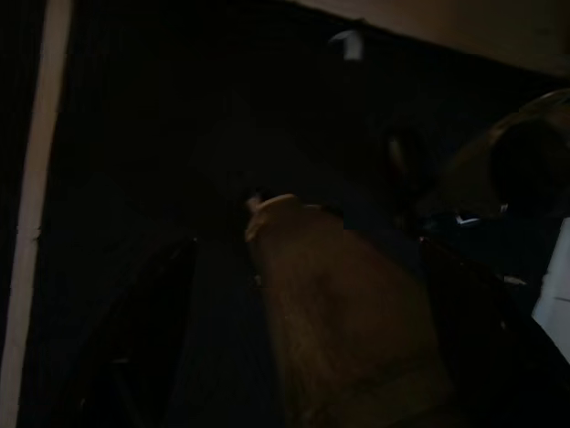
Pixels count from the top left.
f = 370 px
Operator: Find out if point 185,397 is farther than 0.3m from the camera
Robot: Yes
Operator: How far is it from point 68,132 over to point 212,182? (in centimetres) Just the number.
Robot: 22.3
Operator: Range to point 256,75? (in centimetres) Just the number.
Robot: 58.8
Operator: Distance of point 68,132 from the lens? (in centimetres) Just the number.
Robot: 55.6
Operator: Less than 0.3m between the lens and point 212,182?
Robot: No
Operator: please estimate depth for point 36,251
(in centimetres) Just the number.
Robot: 56.8
